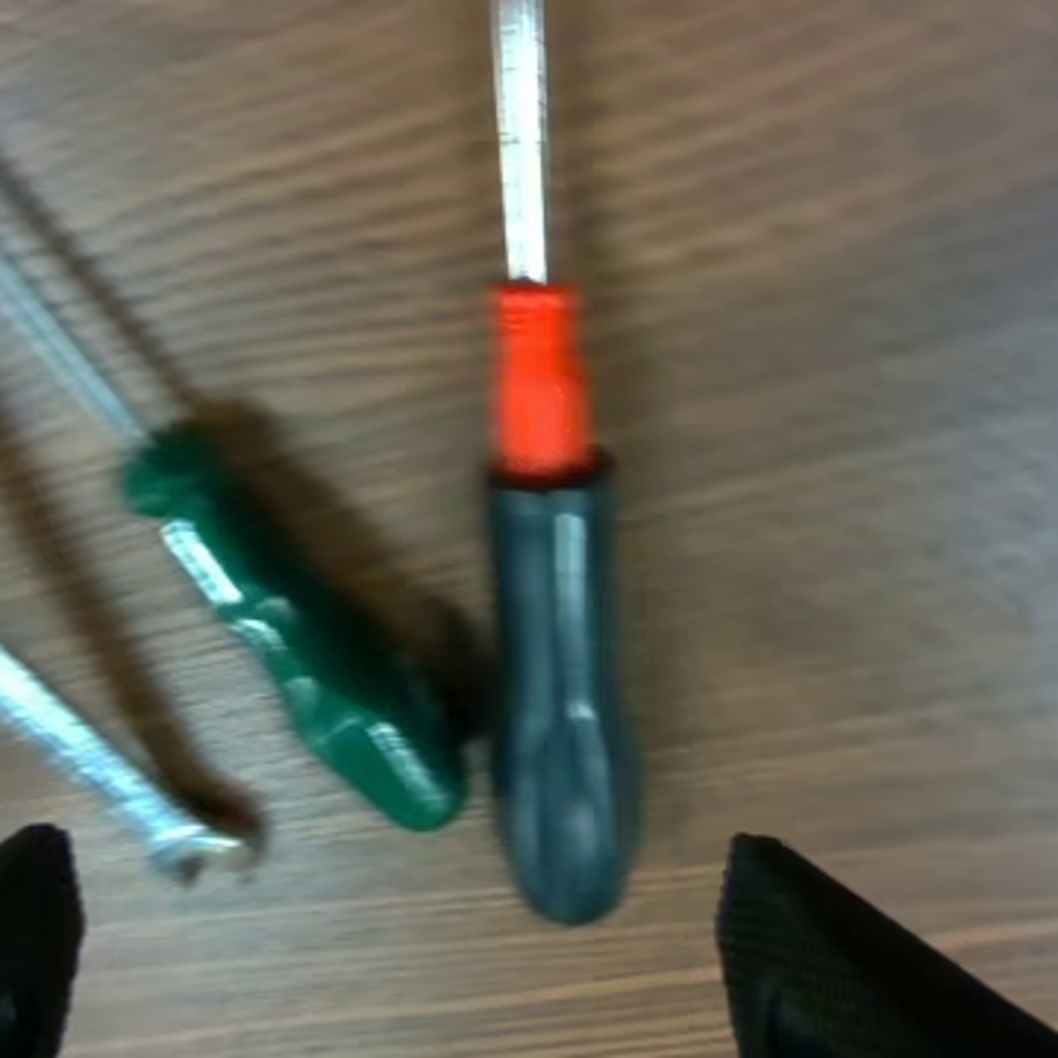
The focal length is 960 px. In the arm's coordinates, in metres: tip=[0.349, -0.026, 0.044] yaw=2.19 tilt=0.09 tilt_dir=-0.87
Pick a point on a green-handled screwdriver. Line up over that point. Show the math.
Green-handled screwdriver: at (368, 715)
Where the gripper would land: (433, 597)
Offset right in the picture ≈ -0.008 m
Offset up in the picture ≈ -0.011 m
Picture right, in the arm's axes = (cos(yaw), sin(yaw)) = (cos(2.19), sin(2.19)) = (-0.580, 0.814)
Picture up, in the arm's axes = (-sin(yaw), cos(yaw)) = (-0.814, -0.580)
Move = offset right · picture right + offset up · picture up = -0.008 · (-0.580, 0.814) + (-0.011) · (-0.814, -0.580) = (0.014, 0.000) m
New position = tip + move = (0.349, -0.026) + (0.014, 0.000) = (0.363, -0.026) m
Distance to move = √(0.014² + 0.000²) = 0.014 m
Lined up before moving (within 0.02 m)? 0.014 < 0.02, so yes
